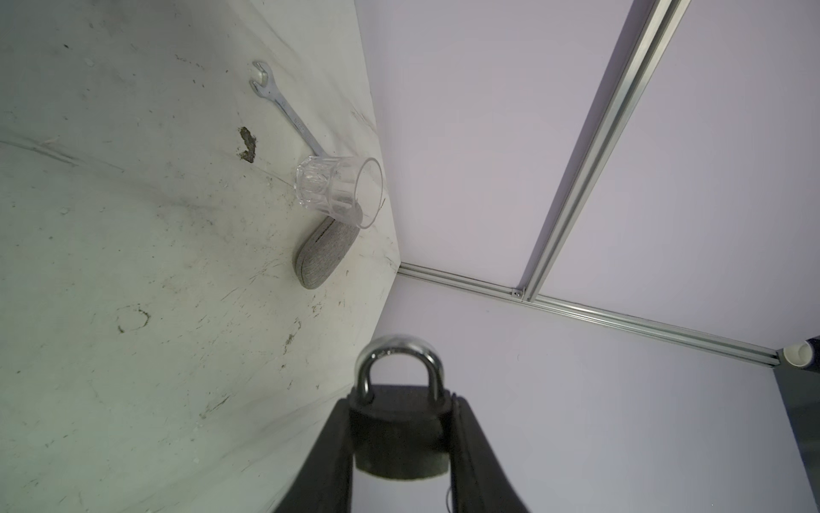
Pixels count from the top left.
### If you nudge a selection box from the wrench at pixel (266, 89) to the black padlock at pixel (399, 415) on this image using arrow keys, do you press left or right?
right

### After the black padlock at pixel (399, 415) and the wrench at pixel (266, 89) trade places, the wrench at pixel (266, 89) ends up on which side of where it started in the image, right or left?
right

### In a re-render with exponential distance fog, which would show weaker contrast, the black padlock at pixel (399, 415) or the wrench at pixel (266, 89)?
the wrench

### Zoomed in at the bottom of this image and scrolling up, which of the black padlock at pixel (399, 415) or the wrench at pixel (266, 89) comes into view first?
the black padlock

